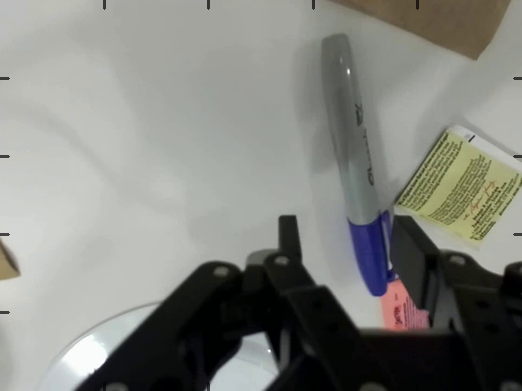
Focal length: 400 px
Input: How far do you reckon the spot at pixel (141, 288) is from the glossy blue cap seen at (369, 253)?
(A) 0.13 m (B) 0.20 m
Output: A
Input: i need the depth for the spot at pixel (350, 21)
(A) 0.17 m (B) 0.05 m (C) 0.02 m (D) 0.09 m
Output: A
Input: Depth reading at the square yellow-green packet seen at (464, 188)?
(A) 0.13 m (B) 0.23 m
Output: B
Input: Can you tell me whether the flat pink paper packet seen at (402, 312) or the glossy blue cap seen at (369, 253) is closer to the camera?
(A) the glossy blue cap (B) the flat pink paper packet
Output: A
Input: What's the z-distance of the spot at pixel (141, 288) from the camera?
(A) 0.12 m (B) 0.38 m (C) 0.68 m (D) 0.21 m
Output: D
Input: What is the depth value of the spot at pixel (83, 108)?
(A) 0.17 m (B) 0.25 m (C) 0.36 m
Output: A
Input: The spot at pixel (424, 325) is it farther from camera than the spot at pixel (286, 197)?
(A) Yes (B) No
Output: A
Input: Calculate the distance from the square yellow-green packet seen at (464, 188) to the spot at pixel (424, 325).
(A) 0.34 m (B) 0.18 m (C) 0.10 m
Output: C
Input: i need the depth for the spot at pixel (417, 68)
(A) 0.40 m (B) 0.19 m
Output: B
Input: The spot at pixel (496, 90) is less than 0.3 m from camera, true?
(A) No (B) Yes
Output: B
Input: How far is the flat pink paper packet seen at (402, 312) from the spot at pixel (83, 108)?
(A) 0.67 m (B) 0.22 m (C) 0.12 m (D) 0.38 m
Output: B
